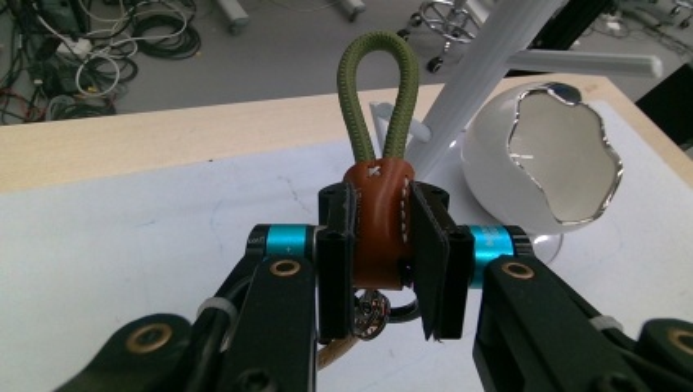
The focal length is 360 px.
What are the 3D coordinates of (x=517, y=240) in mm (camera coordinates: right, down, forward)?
(40, 11, 81)

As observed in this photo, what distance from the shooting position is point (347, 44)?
157.8 cm

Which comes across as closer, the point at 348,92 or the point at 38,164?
the point at 348,92

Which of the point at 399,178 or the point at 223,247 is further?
the point at 223,247

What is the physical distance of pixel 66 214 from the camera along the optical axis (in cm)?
24.3

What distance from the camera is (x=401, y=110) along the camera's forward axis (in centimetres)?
10.6

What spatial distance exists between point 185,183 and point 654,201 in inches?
21.46

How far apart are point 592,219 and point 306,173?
0.785 feet

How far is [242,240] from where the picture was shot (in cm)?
26.8

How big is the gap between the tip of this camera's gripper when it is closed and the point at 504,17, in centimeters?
9.4

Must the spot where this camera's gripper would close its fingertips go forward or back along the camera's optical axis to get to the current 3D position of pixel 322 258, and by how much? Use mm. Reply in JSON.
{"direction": "back", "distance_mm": 37}

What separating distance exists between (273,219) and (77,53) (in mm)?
1223

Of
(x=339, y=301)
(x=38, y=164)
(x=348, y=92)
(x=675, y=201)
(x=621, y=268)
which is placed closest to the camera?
(x=339, y=301)

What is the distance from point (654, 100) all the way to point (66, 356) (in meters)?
1.522

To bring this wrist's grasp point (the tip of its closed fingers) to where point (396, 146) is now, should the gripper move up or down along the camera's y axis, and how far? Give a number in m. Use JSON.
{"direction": "up", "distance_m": 0.020}

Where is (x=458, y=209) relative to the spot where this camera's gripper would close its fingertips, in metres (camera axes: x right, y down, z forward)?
(0.093, 0.007, 0.212)

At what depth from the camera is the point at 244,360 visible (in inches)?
1.92

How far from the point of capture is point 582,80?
0.607 meters

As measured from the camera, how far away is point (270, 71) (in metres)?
1.351

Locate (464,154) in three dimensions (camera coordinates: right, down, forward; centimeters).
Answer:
(10.6, -3.6, 31.1)

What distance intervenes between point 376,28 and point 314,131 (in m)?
1.548

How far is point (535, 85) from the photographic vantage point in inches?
11.21

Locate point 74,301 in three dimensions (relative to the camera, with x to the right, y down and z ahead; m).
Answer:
(-0.167, 0.066, 0.217)

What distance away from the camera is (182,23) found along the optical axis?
4.372 ft

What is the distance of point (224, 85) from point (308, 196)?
3.567 ft

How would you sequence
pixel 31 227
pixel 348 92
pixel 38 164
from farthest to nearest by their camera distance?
pixel 38 164, pixel 31 227, pixel 348 92

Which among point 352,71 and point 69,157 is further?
point 69,157
